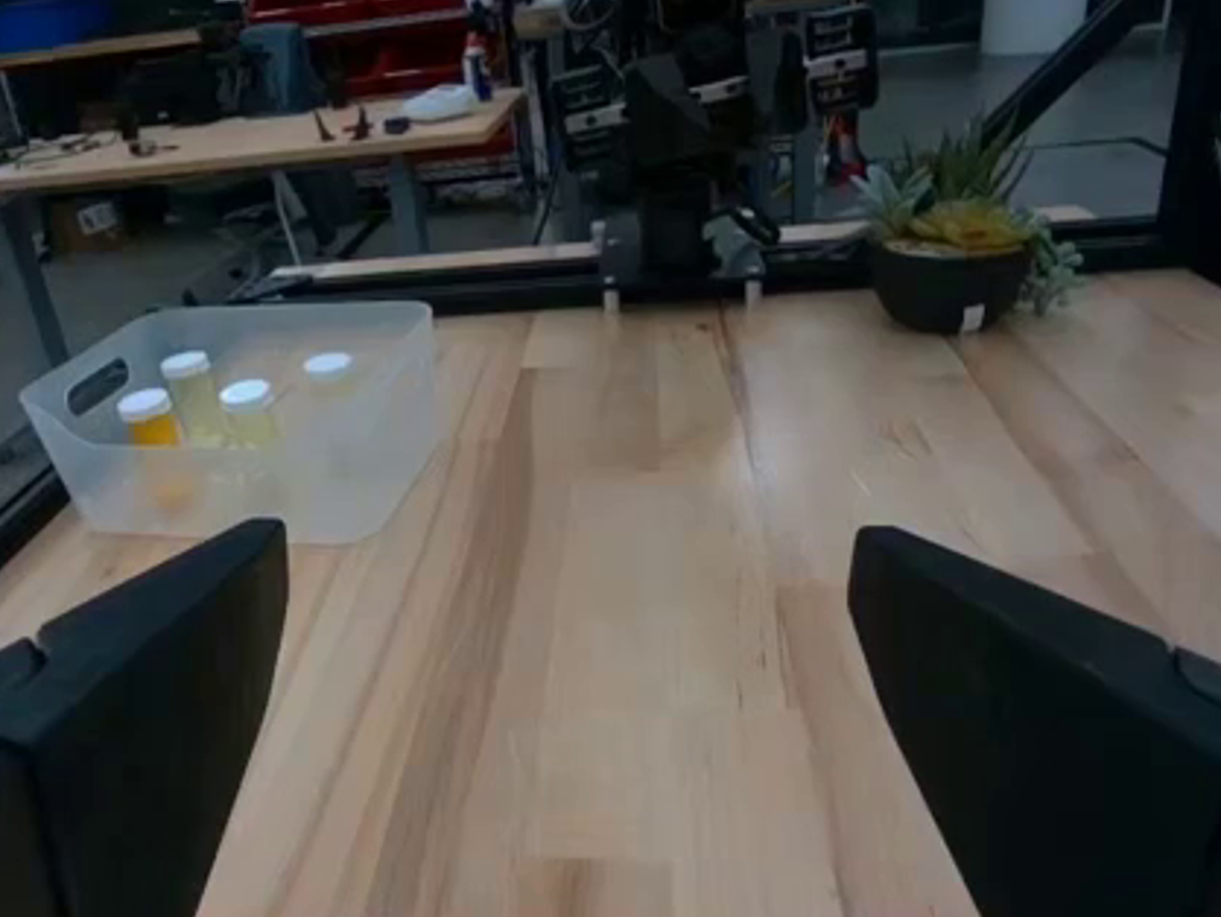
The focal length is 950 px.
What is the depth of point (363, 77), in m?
3.881
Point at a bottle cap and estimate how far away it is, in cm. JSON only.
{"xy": [325, 369], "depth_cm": 51.0}
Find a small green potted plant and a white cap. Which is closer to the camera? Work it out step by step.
Small green potted plant: pixel (974, 258), depth: about 58.3 cm
White cap: pixel (246, 398), depth: about 48.4 cm
Comparison: 48.4 < 58.3
Closer: white cap
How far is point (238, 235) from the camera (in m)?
4.362
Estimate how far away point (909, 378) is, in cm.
56.7
